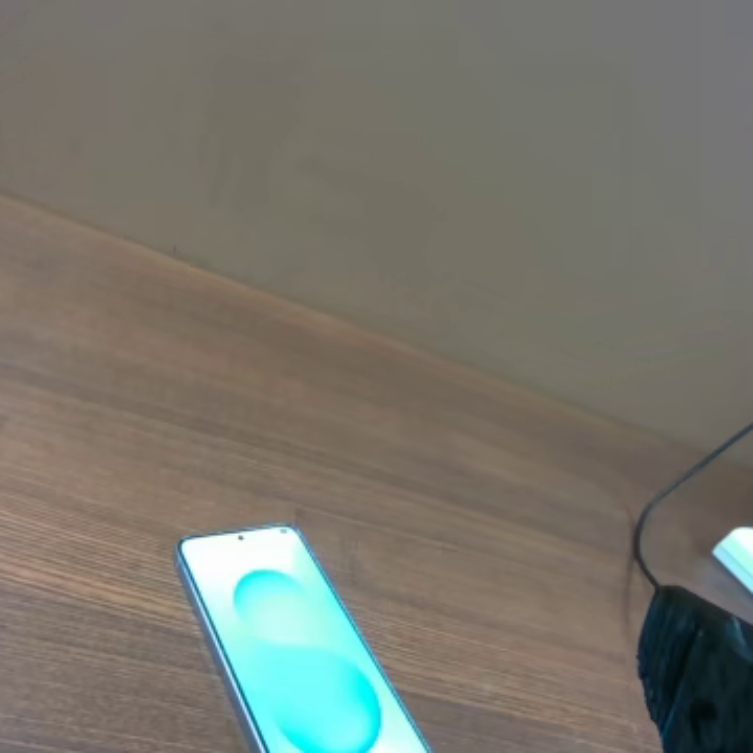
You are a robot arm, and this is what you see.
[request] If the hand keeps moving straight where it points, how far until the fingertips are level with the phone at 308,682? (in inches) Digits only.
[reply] 5
